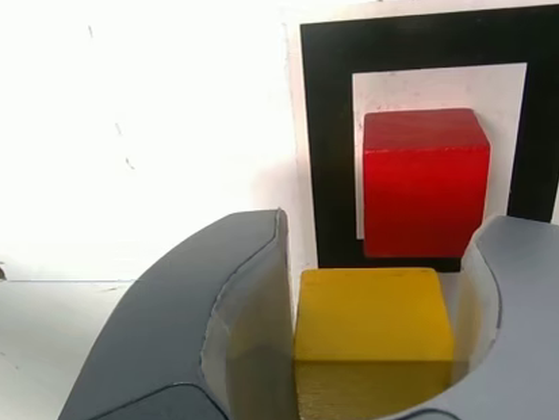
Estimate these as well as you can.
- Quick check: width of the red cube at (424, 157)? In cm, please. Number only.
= 3.9
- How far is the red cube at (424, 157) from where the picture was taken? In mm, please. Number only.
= 168
